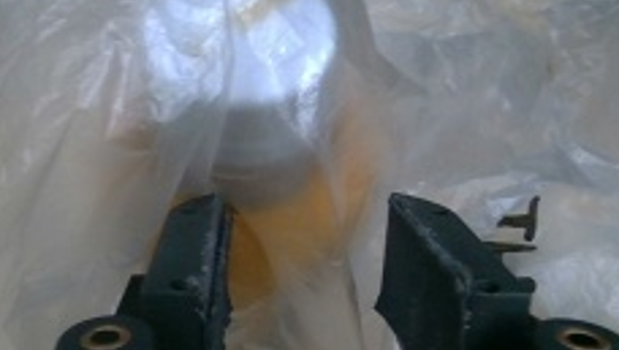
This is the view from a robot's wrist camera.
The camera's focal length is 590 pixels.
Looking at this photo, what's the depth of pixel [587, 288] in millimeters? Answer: Maybe 215mm.
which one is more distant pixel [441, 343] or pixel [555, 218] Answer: Looks like pixel [555, 218].
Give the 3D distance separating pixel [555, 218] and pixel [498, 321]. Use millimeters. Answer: approx 168mm
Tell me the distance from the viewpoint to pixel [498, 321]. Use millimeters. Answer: Maybe 75mm.
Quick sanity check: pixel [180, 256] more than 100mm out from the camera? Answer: No
